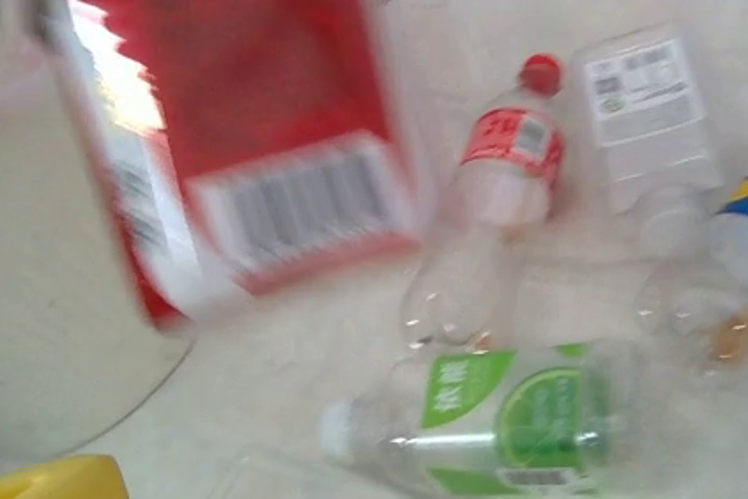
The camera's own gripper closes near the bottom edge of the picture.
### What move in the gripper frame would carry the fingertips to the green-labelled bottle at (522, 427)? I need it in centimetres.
2.4 centimetres right, then 13.0 centimetres down, then 15.4 centimetres forward.

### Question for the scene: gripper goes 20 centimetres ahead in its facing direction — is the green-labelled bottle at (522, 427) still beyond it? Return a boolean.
False

